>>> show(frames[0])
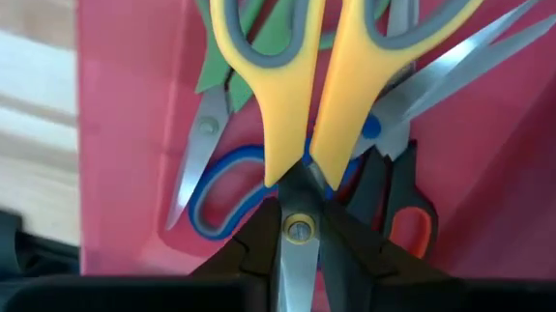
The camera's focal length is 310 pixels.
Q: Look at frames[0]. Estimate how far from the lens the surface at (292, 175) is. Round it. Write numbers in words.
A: three inches
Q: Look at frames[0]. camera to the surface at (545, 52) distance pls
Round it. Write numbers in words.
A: five inches
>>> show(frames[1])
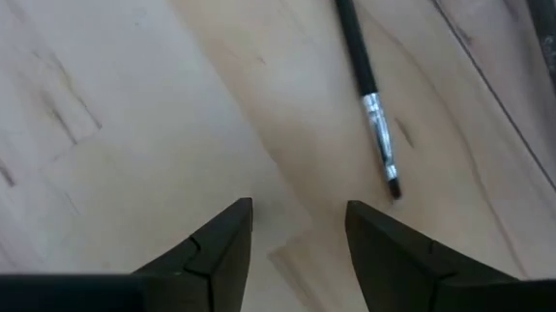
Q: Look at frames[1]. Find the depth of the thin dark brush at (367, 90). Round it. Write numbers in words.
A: five inches
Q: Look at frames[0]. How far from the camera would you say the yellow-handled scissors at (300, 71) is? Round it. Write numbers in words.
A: three inches
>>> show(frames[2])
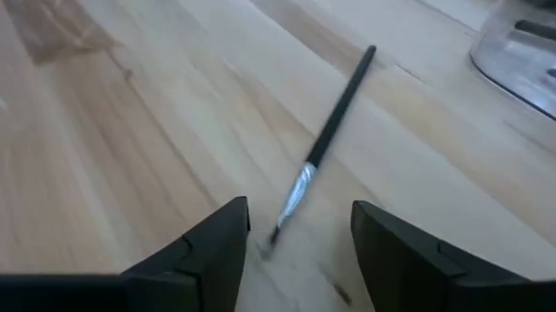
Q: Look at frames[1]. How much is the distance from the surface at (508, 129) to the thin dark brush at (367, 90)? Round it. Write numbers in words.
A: two inches
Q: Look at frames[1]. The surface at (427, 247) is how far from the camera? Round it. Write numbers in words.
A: three inches
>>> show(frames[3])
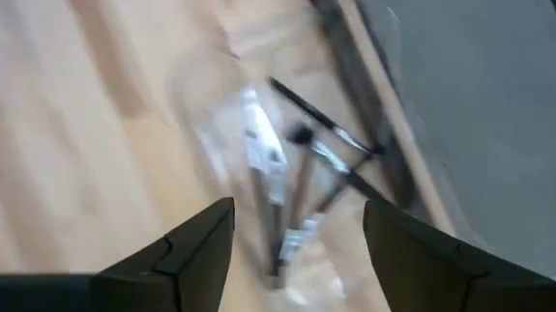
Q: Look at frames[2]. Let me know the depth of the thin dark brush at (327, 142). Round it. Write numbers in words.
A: five inches
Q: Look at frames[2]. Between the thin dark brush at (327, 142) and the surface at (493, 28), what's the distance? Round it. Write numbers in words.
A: six inches
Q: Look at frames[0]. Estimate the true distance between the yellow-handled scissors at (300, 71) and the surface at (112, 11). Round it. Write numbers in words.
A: five inches
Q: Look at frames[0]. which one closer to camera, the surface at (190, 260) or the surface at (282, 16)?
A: the surface at (282, 16)
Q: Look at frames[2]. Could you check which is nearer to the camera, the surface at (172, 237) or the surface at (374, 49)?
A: the surface at (172, 237)
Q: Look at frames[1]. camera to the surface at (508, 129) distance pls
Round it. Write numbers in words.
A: five inches
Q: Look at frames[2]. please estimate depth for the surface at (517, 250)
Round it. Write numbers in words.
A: five inches
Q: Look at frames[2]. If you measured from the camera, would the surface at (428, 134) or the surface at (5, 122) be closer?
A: the surface at (5, 122)
